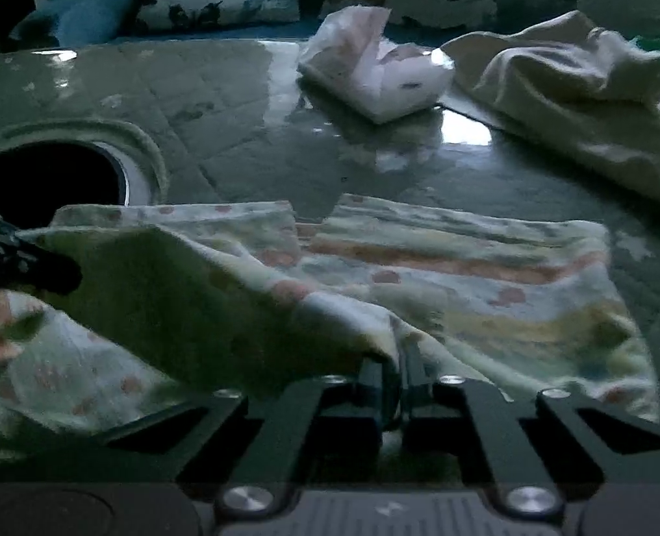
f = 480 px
the spot at pixel 177,228 depth (from camera) - 266 mm.
depth reading for the spot at pixel 654,326 - 210 mm.
sensor-to-spot at pixel 596,299 distance - 196 mm.
